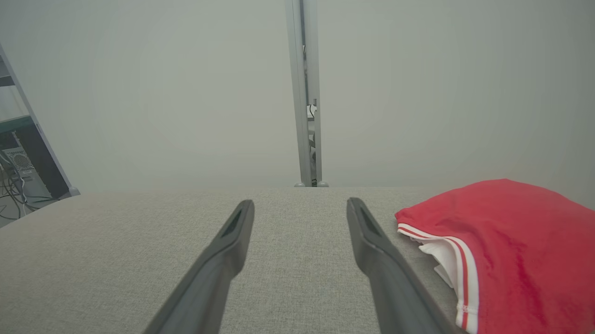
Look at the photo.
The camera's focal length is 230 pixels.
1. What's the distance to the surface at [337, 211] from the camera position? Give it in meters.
0.358 meters.
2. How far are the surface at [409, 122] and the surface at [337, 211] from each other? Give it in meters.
0.410 meters.
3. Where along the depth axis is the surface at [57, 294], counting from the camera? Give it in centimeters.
25.0 centimeters.
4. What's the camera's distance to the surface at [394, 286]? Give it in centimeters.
6.4 centimeters.
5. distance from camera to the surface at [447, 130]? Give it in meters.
0.619 meters.
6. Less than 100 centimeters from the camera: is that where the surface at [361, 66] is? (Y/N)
Y.
